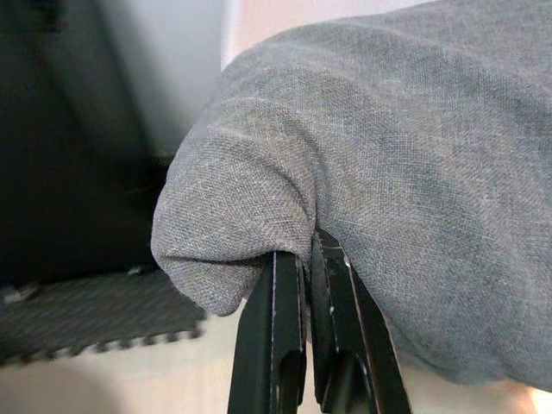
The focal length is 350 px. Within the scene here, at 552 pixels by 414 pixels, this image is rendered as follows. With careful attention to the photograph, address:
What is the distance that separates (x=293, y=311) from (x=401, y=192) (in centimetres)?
5.2

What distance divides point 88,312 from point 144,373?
0.23 meters

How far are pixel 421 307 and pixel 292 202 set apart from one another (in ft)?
0.15

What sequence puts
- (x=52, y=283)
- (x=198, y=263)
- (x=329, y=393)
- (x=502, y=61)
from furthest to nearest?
1. (x=52, y=283)
2. (x=502, y=61)
3. (x=198, y=263)
4. (x=329, y=393)

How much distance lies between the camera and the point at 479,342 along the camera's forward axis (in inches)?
3.70

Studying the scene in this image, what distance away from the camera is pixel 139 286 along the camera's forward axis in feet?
2.79

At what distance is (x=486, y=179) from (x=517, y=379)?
55 millimetres

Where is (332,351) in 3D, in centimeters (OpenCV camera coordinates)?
(1.0, 2.8, 6.9)

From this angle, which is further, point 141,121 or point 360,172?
point 141,121

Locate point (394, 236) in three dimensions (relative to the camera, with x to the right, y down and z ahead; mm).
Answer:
(32, 9, 100)

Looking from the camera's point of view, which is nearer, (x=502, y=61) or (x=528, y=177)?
(x=528, y=177)

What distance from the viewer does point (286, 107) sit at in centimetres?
11.1

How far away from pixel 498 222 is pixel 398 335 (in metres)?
0.04

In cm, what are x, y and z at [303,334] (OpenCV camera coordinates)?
(0.4, 2.5, 7.0)

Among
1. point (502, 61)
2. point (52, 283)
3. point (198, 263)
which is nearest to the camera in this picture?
point (198, 263)

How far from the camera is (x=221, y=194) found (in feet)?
0.31

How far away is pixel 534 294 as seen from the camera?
3.48 inches

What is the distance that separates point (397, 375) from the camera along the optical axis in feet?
0.21

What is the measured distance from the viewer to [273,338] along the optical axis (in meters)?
0.07

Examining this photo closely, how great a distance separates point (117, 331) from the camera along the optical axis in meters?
0.79

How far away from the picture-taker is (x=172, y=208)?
0.10 m

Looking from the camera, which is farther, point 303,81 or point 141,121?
point 141,121
